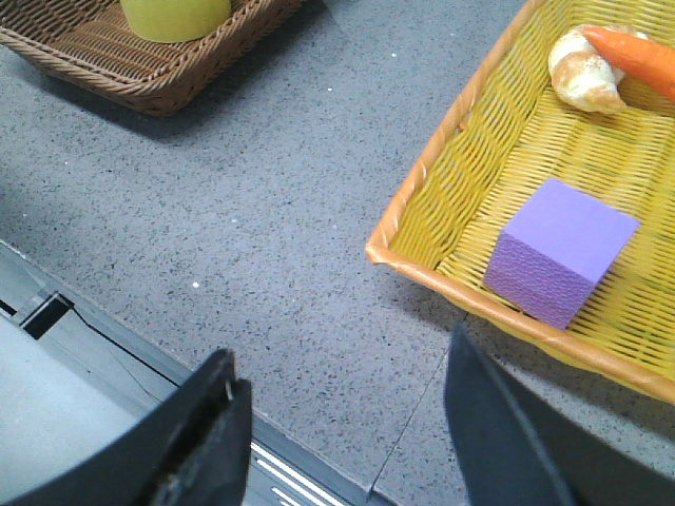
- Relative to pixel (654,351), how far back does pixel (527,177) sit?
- 86mm
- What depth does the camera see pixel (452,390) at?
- 107mm
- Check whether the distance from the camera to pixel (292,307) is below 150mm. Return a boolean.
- False
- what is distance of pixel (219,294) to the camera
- 371mm
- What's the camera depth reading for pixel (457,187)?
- 378mm
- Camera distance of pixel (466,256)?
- 370mm
